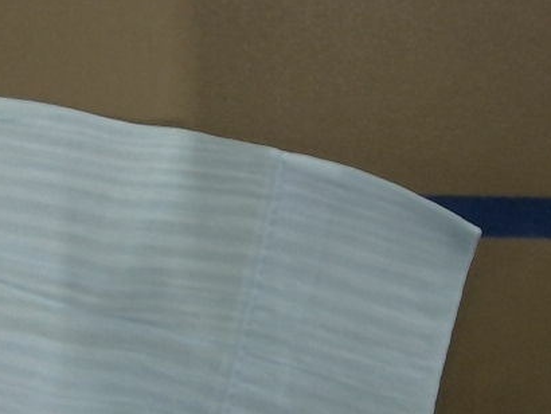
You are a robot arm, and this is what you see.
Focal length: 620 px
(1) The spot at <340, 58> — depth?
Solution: 0.149 meters
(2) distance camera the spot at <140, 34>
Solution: 0.154 meters
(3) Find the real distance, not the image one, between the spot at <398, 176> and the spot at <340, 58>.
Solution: 0.032 meters
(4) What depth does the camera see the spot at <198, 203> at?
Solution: 0.154 meters
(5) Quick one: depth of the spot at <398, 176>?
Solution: 0.150 meters
